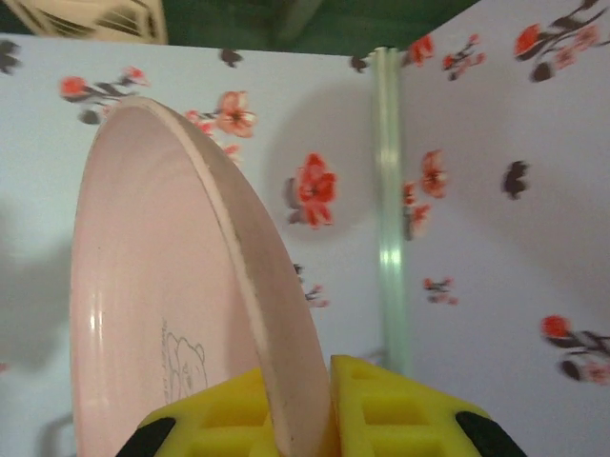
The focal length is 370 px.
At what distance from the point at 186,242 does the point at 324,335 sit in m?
0.50

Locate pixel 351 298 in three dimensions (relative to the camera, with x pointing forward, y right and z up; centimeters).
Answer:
(62.2, 7.3, -11.6)

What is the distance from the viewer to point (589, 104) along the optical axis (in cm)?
33.0

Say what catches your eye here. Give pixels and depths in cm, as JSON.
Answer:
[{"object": "round pink plate", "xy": [172, 285], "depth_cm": 16.2}]

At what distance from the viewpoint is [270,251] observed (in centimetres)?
7.1

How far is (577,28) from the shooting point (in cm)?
33.4

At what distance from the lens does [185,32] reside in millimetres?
2046

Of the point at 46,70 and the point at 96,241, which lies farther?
the point at 46,70

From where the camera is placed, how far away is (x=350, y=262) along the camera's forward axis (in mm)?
617

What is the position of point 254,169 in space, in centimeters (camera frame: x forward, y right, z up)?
(56.0, -7.9, 8.9)

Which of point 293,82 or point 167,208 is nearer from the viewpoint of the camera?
point 167,208

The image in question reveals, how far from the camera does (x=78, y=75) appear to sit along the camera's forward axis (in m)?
0.48

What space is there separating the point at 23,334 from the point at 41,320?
0.03 metres

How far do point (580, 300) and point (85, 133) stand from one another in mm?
604

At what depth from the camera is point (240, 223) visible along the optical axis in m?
0.07

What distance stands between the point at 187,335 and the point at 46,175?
0.45m

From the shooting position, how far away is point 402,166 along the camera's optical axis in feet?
1.95

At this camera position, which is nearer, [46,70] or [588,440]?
[588,440]
